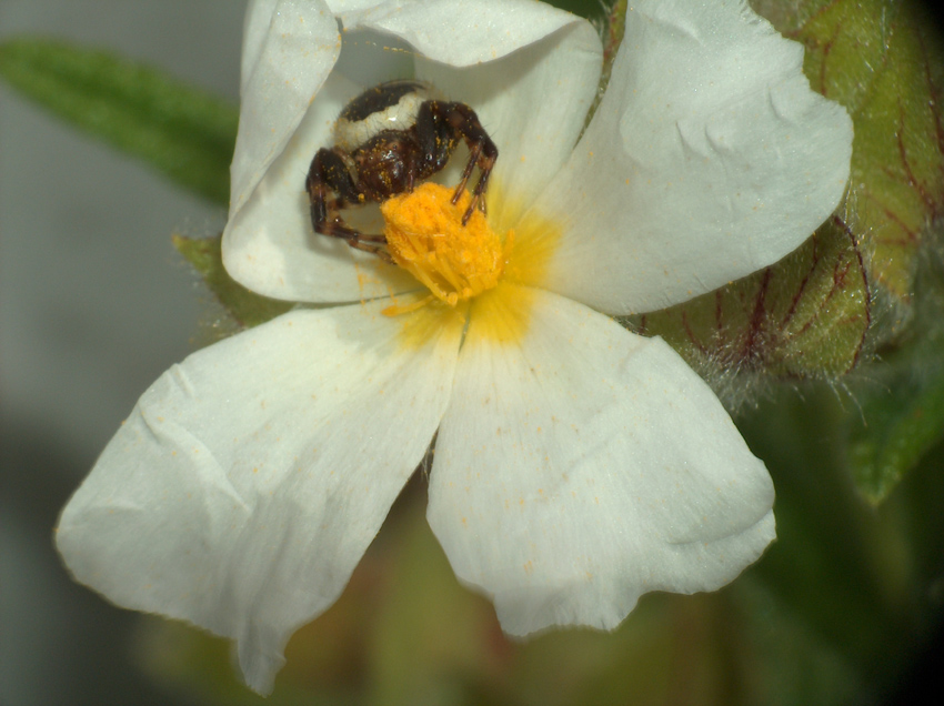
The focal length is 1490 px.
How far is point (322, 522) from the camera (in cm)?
4.3
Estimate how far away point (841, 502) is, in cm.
5.9
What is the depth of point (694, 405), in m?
0.041
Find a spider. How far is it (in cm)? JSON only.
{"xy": [392, 155], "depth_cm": 4.4}
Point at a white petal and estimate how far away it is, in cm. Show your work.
Location: (260, 475)
Opposite edges: (110, 598), (460, 329)
Size in the image = sqrt((460 - 110)**2 + (598 - 329)**2) = 441 px
Actual size ~ 1.3 cm
Depth = focal length * actual size / size in the image = 1490 * 1.3 / 441 = 4.4 cm
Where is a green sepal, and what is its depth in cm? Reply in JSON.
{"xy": [777, 316], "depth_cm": 4.4}
